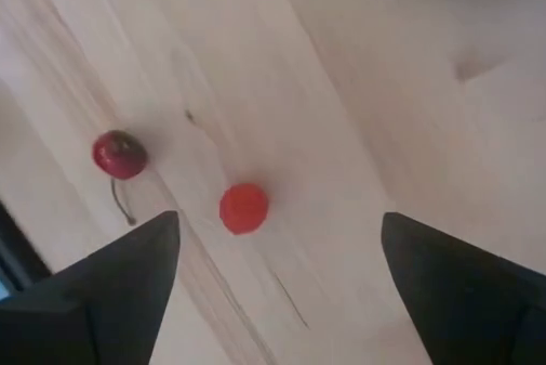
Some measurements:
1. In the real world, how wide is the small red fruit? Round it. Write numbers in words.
two centimetres
